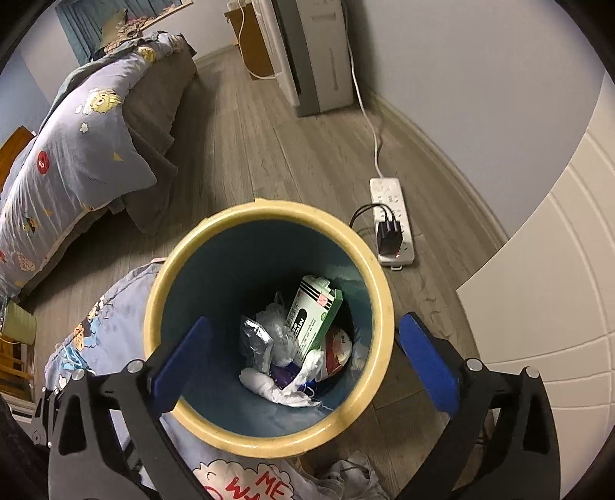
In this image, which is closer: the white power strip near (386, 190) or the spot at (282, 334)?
the spot at (282, 334)
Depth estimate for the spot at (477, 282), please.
32.8 centimetres
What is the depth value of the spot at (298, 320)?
35.5 centimetres
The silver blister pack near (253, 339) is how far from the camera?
31.4 centimetres
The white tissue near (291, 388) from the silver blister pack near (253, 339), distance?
9.1 centimetres
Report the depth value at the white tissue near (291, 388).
29.7 centimetres
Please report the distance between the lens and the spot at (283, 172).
65.8 centimetres
